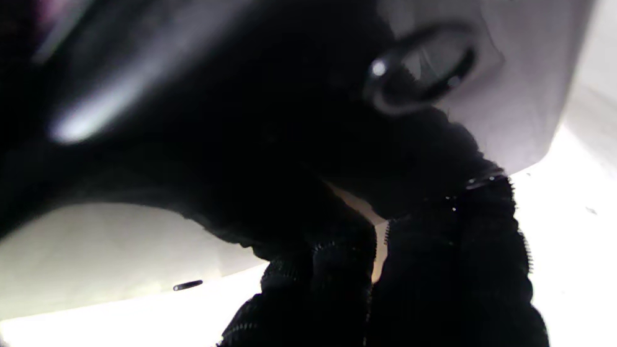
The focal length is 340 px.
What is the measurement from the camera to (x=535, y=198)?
26.0cm

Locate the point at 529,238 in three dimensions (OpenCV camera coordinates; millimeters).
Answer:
(192, 57, 288)

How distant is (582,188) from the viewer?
199 mm

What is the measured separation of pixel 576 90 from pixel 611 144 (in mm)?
34

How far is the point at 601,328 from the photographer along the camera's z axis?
218 mm

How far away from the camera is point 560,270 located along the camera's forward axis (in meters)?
0.251

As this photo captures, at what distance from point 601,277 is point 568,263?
3.3 cm

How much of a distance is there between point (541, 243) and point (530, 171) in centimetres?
6.2

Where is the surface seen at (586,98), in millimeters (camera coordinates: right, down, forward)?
(149, -40, 175)

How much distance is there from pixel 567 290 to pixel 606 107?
156 mm

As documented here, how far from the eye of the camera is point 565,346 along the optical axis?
27.6 cm

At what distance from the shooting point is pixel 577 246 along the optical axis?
220mm

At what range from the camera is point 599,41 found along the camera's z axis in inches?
6.15

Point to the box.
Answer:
(483,36)

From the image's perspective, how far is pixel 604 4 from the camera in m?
0.147
